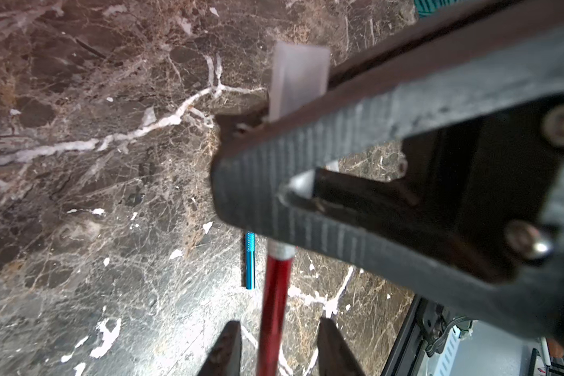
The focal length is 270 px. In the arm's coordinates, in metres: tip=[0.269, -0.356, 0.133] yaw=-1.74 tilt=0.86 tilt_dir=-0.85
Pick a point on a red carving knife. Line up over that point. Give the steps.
Red carving knife: pixel (273, 301)
Where the gripper would land: (180, 282)
Error right in the image: about -0.013 m (as if seen from straight overhead; perspective puts the point's pixel right of the landing spot)
Error up in the image: about 0.015 m (as if seen from straight overhead; perspective puts the point's pixel below the landing spot)
Image right, in the arm's axes = (cos(yaw), sin(yaw)) = (cos(-1.74), sin(-1.74)) = (-0.168, -0.986)
Image up, in the arm's axes = (-sin(yaw), cos(yaw)) = (0.986, -0.168)
Move = error right * image right + error up * image up = -0.013 * (-0.168, -0.986) + 0.015 * (0.986, -0.168) = (0.017, 0.010) m
Target = tip + move = (0.269, -0.356) + (0.017, 0.010) = (0.286, -0.346) m
Length of the move = sqrt(0.017^2 + 0.010^2) = 0.01972 m
Already lined up (within 0.02 m)? 0.01972 < 0.02, so yes
